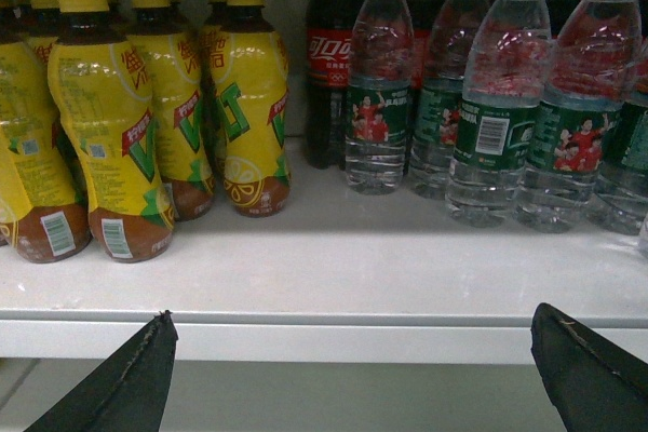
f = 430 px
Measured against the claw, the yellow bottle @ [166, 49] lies left.
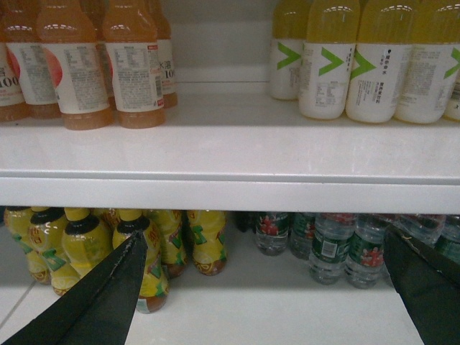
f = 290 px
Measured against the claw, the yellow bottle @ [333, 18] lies right.
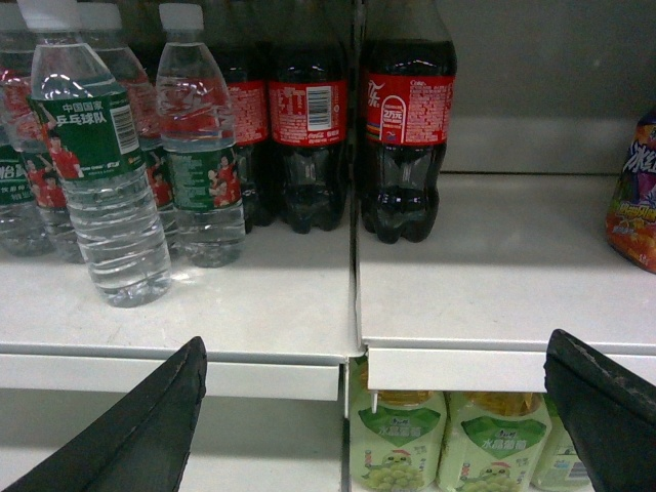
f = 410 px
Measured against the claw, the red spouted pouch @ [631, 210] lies right.
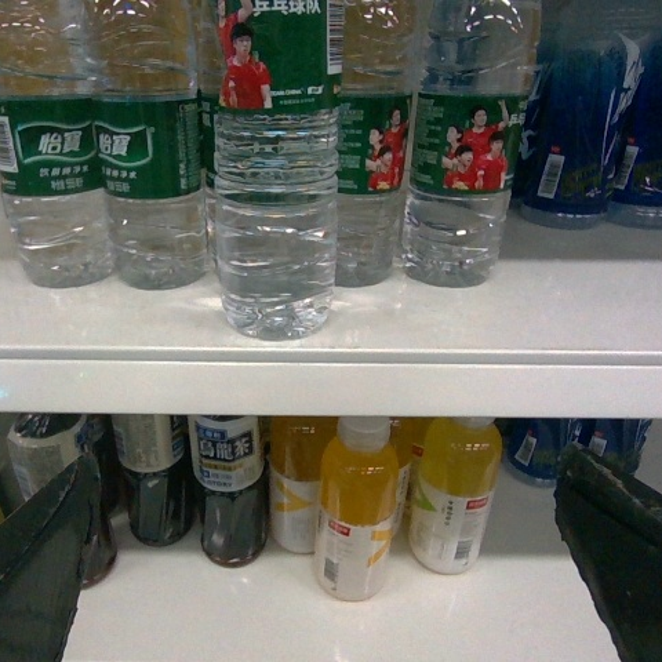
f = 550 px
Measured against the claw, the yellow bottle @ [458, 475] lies right.
